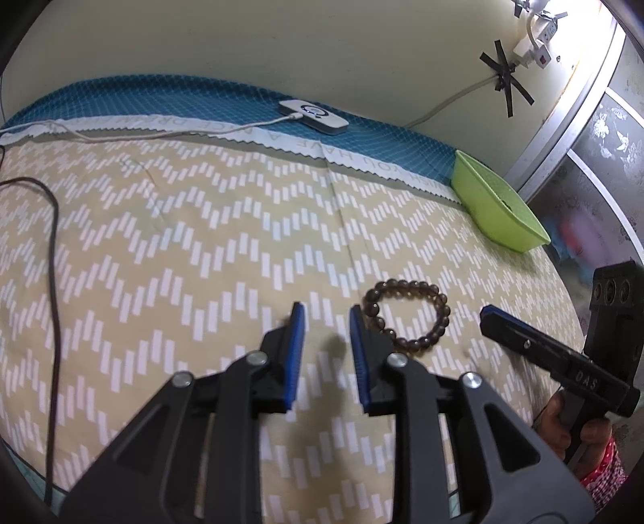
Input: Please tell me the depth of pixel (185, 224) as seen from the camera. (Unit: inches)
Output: 5 inches
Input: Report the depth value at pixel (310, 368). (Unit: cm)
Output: 11 centimeters
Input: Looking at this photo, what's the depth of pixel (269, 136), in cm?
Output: 23 centimeters
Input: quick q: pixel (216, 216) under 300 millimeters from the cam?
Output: Yes
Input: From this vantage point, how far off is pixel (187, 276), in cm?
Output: 11 centimeters
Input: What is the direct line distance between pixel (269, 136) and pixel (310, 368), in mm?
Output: 219 millimeters
